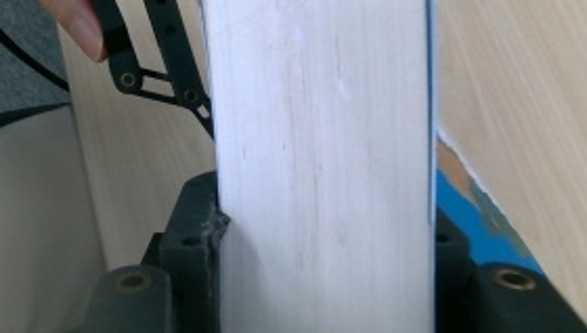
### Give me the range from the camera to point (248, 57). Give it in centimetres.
Somewhere near 8.0 centimetres.

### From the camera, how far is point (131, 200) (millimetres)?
283 millimetres or so.

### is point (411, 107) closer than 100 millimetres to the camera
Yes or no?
Yes

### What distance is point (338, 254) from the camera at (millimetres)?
About 81 millimetres.

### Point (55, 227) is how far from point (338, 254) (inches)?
About 12.4 inches.

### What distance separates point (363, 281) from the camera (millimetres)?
Looks like 81 millimetres.

